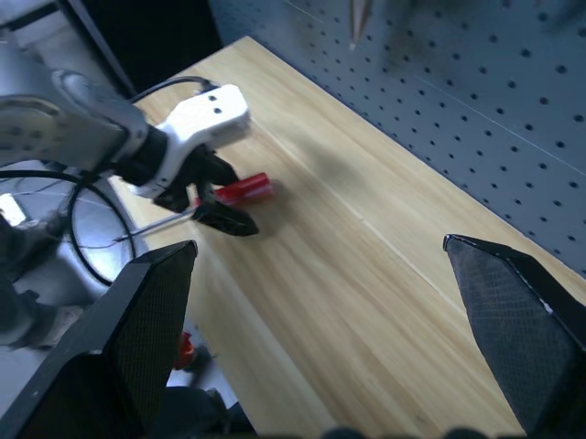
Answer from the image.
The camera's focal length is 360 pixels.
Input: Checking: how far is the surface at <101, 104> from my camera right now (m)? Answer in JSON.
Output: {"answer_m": 0.249}
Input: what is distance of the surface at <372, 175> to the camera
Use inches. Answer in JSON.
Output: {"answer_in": 15.4}
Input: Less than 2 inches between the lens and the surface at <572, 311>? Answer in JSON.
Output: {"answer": false}
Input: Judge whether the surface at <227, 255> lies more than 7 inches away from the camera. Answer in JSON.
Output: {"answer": true}
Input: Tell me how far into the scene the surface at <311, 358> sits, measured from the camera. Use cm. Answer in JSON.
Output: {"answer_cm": 30.0}
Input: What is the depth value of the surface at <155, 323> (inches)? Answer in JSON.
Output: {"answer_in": 3.0}
